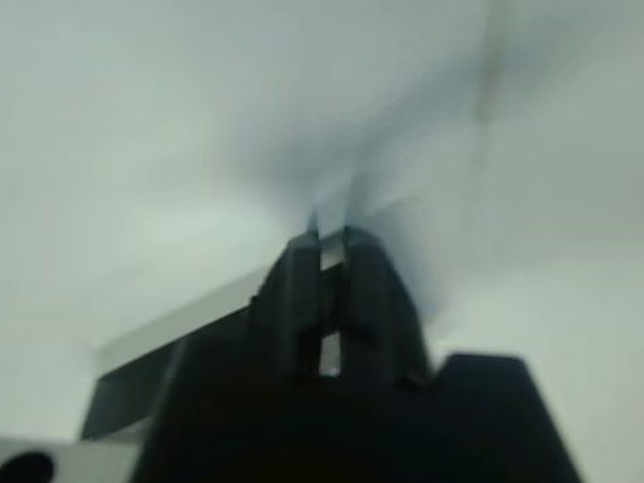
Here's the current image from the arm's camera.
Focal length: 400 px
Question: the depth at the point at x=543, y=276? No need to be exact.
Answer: 13 centimetres

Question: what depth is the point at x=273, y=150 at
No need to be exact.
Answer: 10 centimetres

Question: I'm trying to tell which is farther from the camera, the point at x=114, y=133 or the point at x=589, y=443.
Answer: the point at x=589, y=443

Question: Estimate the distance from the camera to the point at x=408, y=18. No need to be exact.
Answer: 8 centimetres

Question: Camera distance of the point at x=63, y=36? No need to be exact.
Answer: 8 centimetres

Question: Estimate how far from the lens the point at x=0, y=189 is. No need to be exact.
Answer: 9 centimetres

